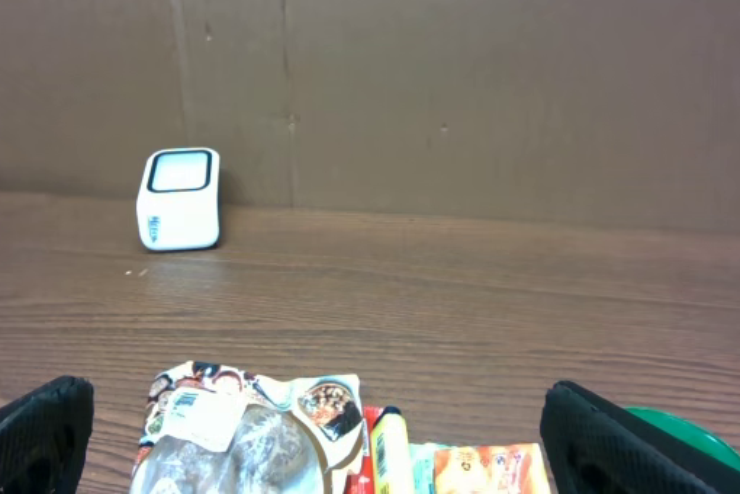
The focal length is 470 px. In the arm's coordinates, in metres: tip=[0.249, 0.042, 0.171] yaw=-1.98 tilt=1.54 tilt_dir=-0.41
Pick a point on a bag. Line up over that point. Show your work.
Bag: pixel (244, 429)
Spot straight below the gripper: below the image
Offset right in the image ≈ -0.048 m
Offset up in the image ≈ 0.125 m
Image right, in the arm's axes = (cos(yaw), sin(yaw)) = (cos(-1.98), sin(-1.98)) = (-0.398, -0.917)
Image up, in the arm's axes = (-sin(yaw), cos(yaw)) = (0.917, -0.398)
Move = offset right * image right + offset up * image up = -0.048 * (-0.398, -0.917) + 0.125 * (0.917, -0.398) = (0.134, -0.006) m
Target = tip + move = (0.249, 0.042) + (0.134, -0.006) = (0.383, 0.036) m
Distance to move = sqrt(0.134^2 + (-0.006)^2) = 0.134 m
Already lined up (within 0.02 m)? 0.134 >= 0.02, so no
